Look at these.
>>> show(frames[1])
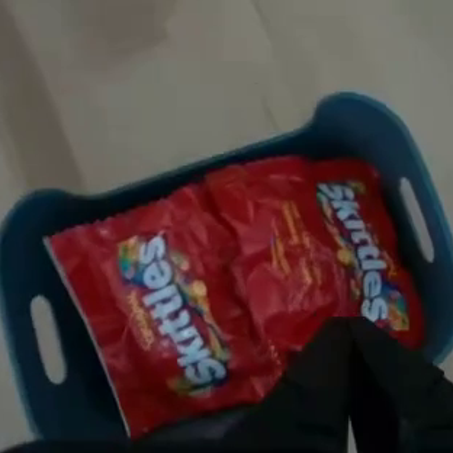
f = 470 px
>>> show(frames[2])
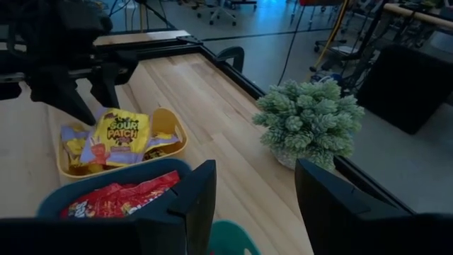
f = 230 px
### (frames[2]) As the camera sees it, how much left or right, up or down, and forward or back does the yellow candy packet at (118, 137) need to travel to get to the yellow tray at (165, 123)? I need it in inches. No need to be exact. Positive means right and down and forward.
[2, -1, 3]

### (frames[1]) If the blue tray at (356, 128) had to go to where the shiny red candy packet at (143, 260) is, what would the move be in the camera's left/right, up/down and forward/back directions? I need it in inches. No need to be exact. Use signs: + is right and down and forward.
[-3, 2, 0]

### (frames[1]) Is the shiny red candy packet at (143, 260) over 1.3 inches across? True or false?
true

